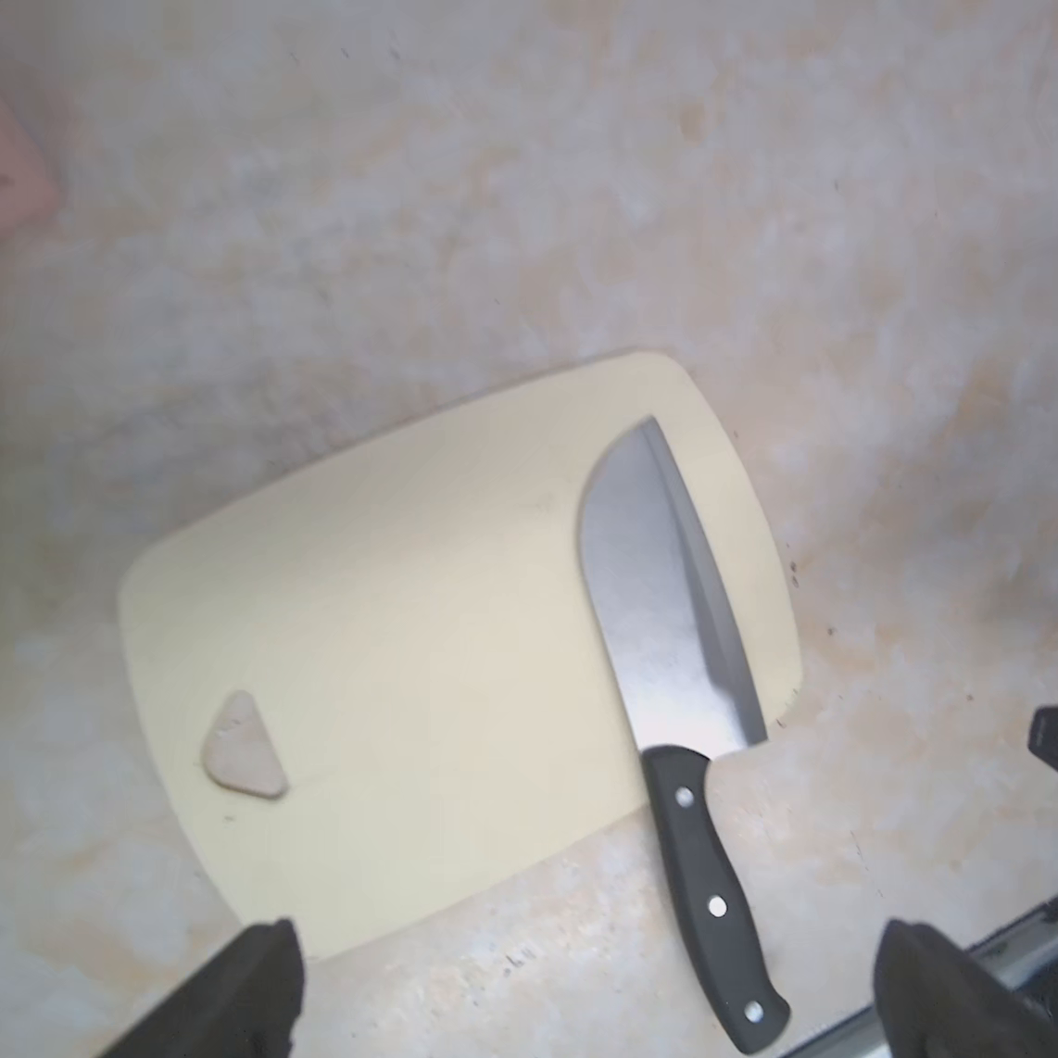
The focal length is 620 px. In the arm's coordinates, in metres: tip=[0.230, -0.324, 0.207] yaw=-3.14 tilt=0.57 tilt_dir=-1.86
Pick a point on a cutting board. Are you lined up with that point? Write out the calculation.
Cutting board: at (378, 596)
Going straight down, the gripper lands at: (491, 729)
Offset right in the picture: about -0.051 m
Offset up in the picture: about 0.056 m
Picture right, in the arm's axes = (cos(yaw), sin(yaw)) = (cos(-3.14), sin(-3.14)) = (-1.000, -0.002)
Picture up, in the arm's axes = (-sin(yaw), cos(yaw)) = (0.002, -1.000)
Move = offset right * picture right + offset up * picture up = -0.051 * (-1.000, -0.002) + 0.056 * (0.002, -1.000) = (0.051, -0.056) m
Target = tip + move = (0.230, -0.324) + (0.051, -0.056) = (0.281, -0.380) m
Distance to move = sqrt(0.051^2 + (-0.056)^2) = 0.076 m
Lined up (within 0.02 m)? 0.076 >= 0.02, so no
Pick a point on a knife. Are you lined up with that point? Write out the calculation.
Knife: at (656, 588)
Going straight down, the gripper lands at: (491, 729)
Offset right in the picture: about 0.076 m
Offset up in the picture: about 0.060 m
Picture right, in the arm's axes = (cos(yaw), sin(yaw)) = (cos(-3.14), sin(-3.14)) = (-1.000, -0.002)
Picture up, in the arm's axes = (-sin(yaw), cos(yaw)) = (0.002, -1.000)
Move = offset right * picture right + offset up * picture up = 0.076 * (-1.000, -0.002) + 0.060 * (0.002, -1.000) = (-0.076, -0.060) m
Target = tip + move = (0.230, -0.324) + (-0.076, -0.060) = (0.154, -0.384) m
Distance to move = sqrt((-0.076)^2 + (-0.060)^2) = 0.097 m
Lined up (within 0.02 m)? 0.097 >= 0.02, so no
